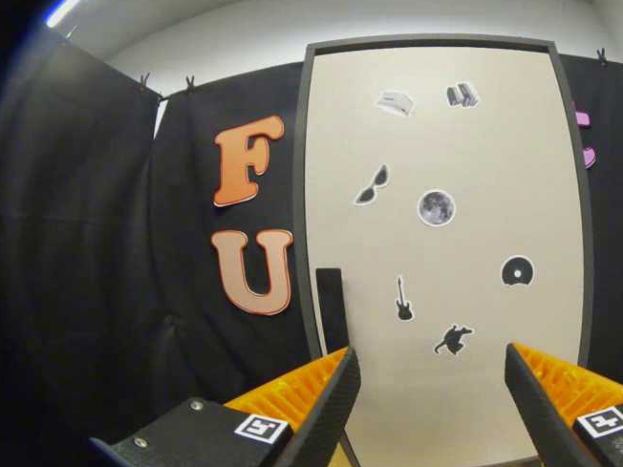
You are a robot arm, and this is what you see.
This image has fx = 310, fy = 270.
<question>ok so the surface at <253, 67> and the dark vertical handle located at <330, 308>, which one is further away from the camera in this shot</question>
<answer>The surface at <253, 67>.</answer>
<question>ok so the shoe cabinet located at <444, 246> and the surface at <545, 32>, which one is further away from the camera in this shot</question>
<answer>The surface at <545, 32>.</answer>
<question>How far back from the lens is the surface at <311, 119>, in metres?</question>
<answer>Approximately 0.390 m.</answer>
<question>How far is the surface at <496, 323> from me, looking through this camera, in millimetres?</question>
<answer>Approximately 314 mm.</answer>
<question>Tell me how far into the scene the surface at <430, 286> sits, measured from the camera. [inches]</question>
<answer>Approximately 13.4 in.</answer>
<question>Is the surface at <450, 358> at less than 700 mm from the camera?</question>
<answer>Yes.</answer>
